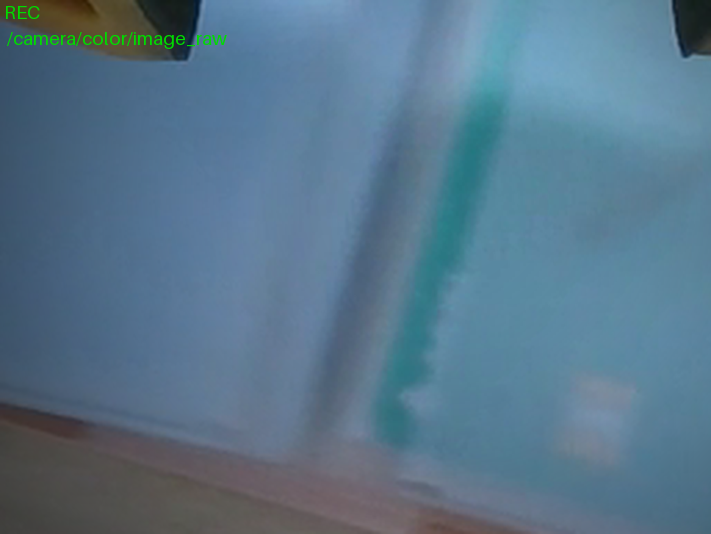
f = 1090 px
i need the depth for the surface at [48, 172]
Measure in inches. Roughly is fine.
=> Looks like 5 inches.
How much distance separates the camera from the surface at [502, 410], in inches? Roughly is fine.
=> Estimated at 5 inches.
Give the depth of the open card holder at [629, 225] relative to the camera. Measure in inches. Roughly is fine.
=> That's 5 inches.
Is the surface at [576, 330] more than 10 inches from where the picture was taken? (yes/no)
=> No.
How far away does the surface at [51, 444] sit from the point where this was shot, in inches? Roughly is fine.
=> About 5 inches from the camera.
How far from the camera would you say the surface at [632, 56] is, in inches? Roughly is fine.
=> It's roughly 6 inches from the lens.
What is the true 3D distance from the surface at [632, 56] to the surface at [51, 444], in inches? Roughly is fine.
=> Estimated: 3 inches.
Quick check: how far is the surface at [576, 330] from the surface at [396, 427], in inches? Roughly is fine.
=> roughly 1 inch
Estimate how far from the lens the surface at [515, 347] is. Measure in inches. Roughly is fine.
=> Its depth is about 5 inches.
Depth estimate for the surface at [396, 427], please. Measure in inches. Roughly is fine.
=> Its depth is about 5 inches.
